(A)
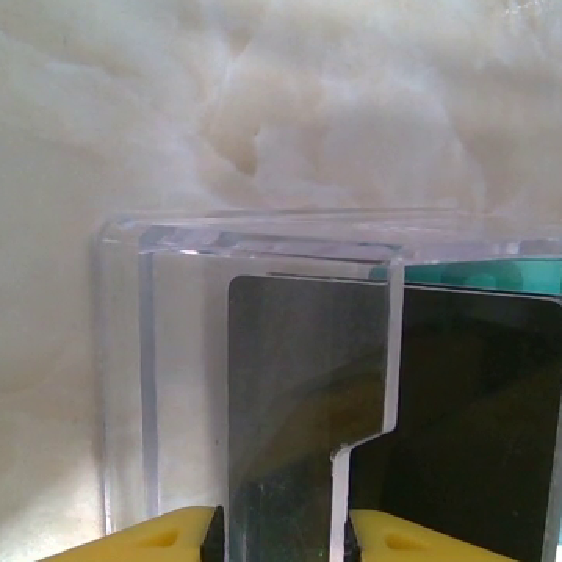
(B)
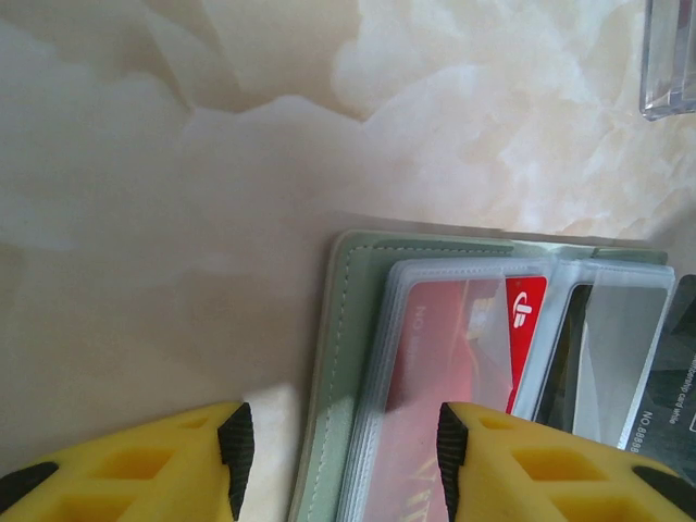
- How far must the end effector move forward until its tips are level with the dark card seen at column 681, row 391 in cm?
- approx. 6.4 cm
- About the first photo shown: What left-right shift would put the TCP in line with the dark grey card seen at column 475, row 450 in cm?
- right: 2.9 cm
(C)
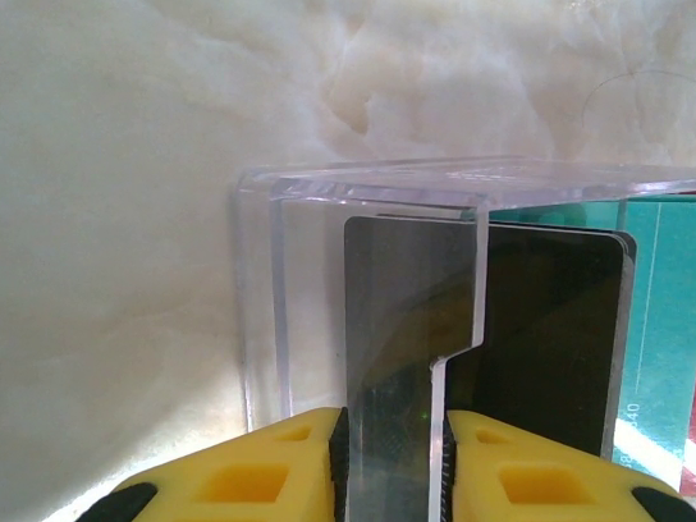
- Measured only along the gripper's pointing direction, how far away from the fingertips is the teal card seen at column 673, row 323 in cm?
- approx. 2.2 cm
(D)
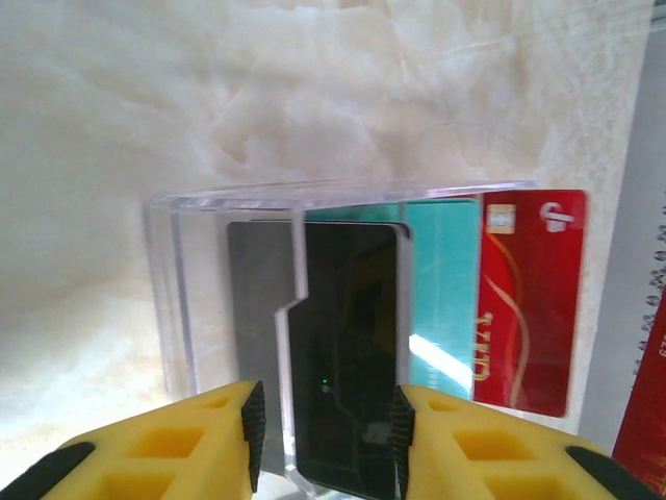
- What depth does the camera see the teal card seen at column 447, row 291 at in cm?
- approx. 13.4 cm
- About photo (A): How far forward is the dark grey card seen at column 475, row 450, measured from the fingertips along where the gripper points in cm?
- approx. 0.6 cm
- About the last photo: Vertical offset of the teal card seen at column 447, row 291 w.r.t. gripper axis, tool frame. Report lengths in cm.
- up: 0.2 cm
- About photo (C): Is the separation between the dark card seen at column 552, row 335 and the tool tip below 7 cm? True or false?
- true
